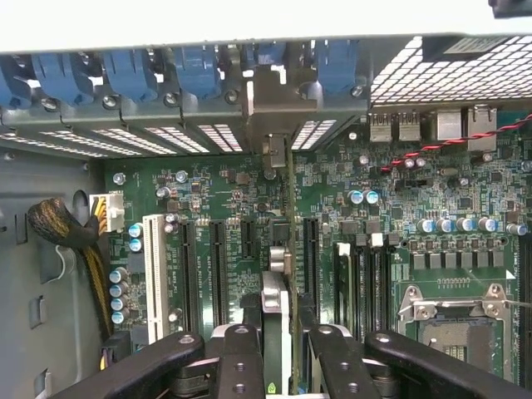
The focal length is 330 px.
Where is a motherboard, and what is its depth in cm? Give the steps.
Position in the image: (407, 249)
Endpoints: (110, 248), (521, 254)
Size in the image = √((521 − 110)² + (254 − 248)²) = 411 px
Physical size ≈ 27.6 cm
Depth = focal length × physical size ÷ size in the image = 330 × 27.6 ÷ 411 = 22.2 cm
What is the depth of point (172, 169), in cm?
21.7
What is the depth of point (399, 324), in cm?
21.7
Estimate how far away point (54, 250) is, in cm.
17.5
